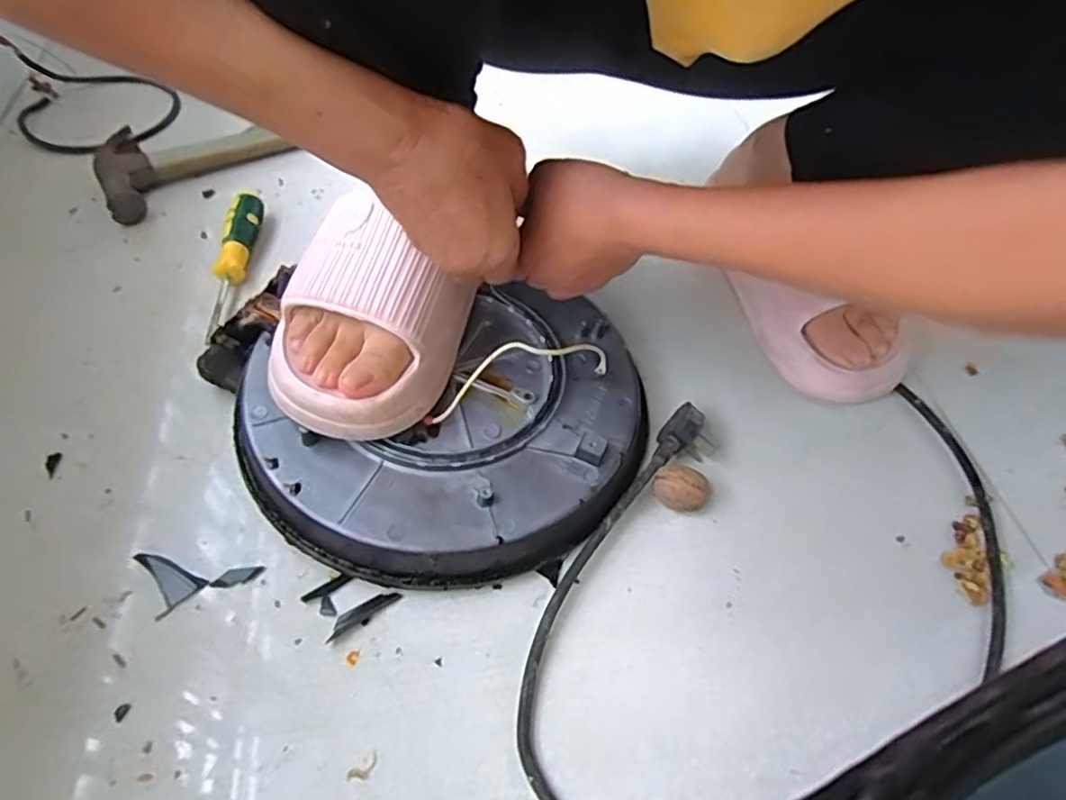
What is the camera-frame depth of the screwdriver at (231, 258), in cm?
52.7
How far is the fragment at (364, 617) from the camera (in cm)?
37.0
